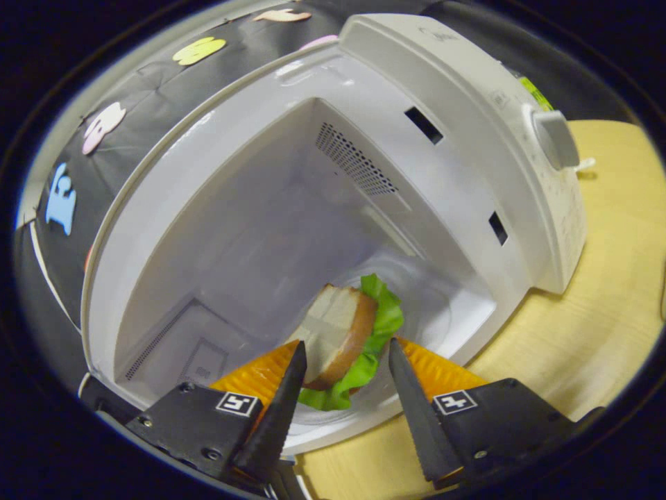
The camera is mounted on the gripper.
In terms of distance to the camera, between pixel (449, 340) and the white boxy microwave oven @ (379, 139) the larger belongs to pixel (449, 340).
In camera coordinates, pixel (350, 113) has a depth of 0.086 meters.
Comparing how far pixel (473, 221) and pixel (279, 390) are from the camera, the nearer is pixel (279, 390).
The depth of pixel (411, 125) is 0.089 meters.
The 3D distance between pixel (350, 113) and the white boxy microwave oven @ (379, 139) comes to 0.020 meters.
